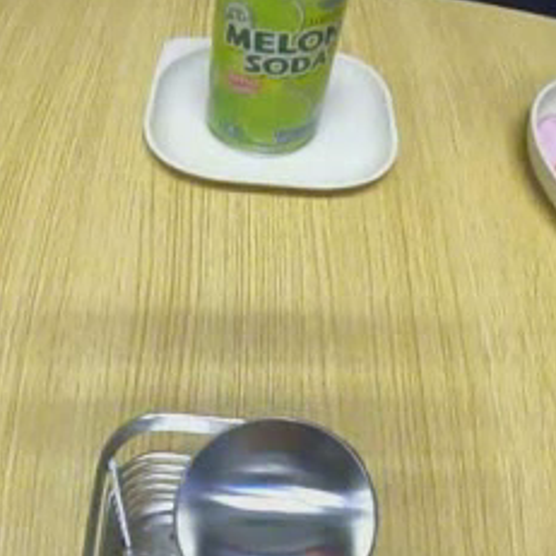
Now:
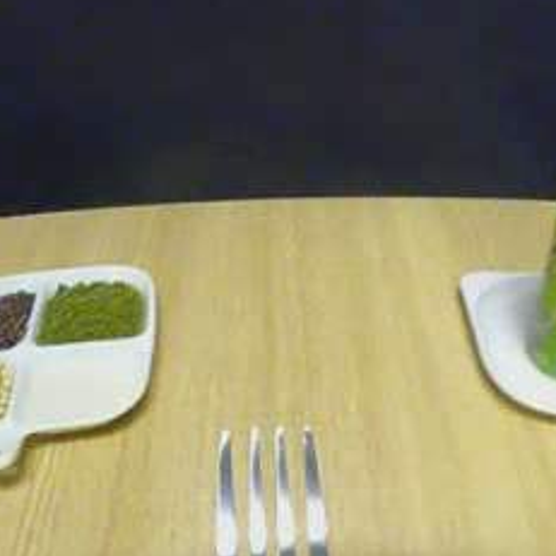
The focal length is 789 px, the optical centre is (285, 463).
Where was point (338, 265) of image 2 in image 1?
[55, 33]
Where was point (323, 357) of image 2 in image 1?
out of view
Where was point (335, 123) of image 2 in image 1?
out of view
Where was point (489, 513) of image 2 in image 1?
[91, 274]
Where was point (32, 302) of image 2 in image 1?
out of view
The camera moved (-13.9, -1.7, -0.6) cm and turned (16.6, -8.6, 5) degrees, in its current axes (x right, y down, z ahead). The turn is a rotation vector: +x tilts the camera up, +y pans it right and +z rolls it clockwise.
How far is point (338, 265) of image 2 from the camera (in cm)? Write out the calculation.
In image 1: (55, 33)
Lens distortion: too large to triangulate
Depth by eye ≈ 53.6 cm
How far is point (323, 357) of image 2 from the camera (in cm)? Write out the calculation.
In image 1: out of view, so can't triangulate
Depth by eye ≈ 46.5 cm
